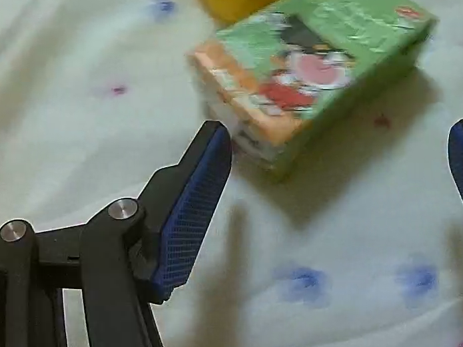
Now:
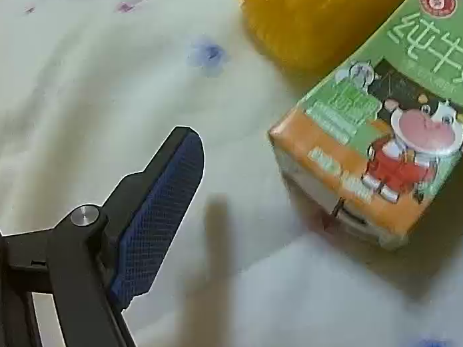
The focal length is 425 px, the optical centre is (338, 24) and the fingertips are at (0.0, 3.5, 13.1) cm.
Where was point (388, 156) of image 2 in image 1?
[279, 83]
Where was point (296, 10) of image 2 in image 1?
out of view
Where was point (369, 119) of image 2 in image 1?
[270, 55]
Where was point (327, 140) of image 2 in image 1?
[232, 65]
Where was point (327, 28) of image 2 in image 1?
out of view
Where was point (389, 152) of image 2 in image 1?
[280, 80]
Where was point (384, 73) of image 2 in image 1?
[292, 24]
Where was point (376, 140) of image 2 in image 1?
[272, 71]
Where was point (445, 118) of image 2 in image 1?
[334, 63]
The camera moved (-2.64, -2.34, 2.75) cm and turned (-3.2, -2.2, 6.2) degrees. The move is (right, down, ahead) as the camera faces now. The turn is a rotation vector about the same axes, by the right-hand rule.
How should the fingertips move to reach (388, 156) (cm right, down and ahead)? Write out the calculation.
Match in image 1: (279, 83)
Lens distortion: small
With the camera's turn undone = (279, 83) rotated by (3.2, 2.2, -6.2) degrees = (301, 64)
Disparity in y = 64 - 156 = -92 px
Pixels from centre = 64 - 24 = 40 px
Depth = (focal length * move down - pixels from centre * move ahead) / disparity = (425 * (-2.34) - 40 * 2.75) / (-92) = (-994.5 - 110) / (-92) = -1104.5 / (-92) = 12.0 cm
Right of the camera: about 1.5 cm
Down from the camera: about 3.9 cm
Offset = (right, down, depth) - fingertips = (1.5, 3.9, 12.0) - (0.0, 3.5, 13.1) = (1.5, 0.4, -1.1) cm
Between the fingers? yes
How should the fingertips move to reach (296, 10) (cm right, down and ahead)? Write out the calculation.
Match in image 1: out of view, so can't triangulate
Depth: about 14.3 cm
Right of the camera = (x - centre x) * depth / focal length = (296 - 338) * 14.3 / 425 = -1.4 cm
Down from the camera = (y - centre y) * depth / focal length = (10 - 24) * 14.3 / 425 = -0.5 cm
Offset = (right, down, depth) - fingertips = (-1.4, -0.5, 14.3) - (0.0, 3.5, 13.1) = (-1.4, -4.0, 1.2) cm
Between the fingers? no
